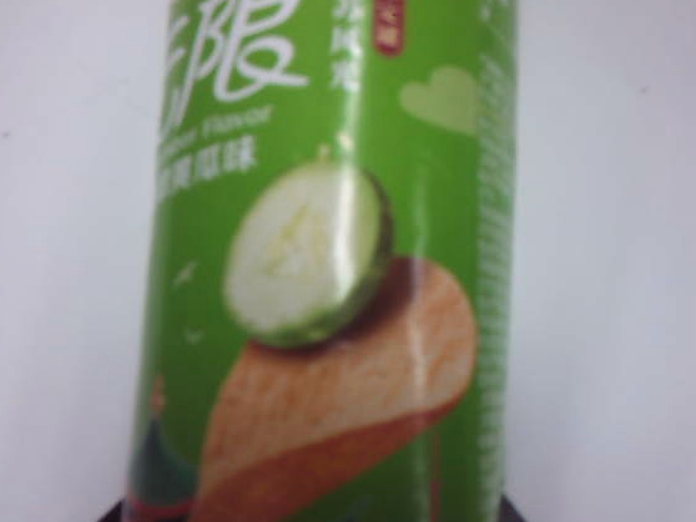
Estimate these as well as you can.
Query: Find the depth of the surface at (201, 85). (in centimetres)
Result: 8.3
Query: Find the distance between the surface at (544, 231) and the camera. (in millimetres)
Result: 160
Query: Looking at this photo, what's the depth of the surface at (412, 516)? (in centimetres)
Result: 7.1
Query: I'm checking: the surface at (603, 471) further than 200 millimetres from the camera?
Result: No
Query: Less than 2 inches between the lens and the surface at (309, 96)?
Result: No
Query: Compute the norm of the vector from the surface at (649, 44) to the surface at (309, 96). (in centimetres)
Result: 13.5
